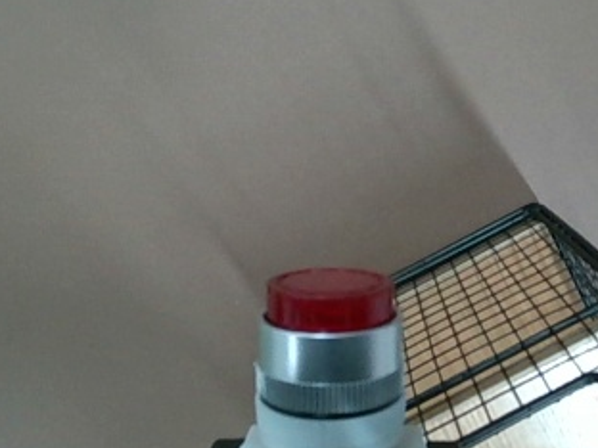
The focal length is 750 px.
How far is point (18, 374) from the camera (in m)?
0.462
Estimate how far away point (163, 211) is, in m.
0.441
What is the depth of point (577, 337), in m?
0.306
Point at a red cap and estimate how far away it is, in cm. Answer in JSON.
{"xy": [313, 297], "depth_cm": 12.9}
